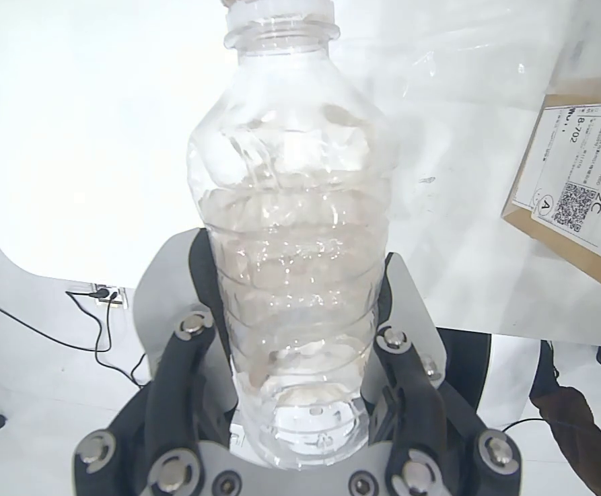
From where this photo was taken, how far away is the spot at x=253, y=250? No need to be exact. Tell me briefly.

Close to 0.10 metres.

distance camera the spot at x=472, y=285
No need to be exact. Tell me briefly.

About 0.31 metres from the camera.

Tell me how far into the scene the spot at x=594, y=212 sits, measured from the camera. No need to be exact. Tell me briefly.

About 0.18 metres.

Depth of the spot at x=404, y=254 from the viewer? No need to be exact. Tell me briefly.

Somewhere near 0.31 metres.

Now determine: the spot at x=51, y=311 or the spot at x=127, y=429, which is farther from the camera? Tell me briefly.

The spot at x=51, y=311 is further away.

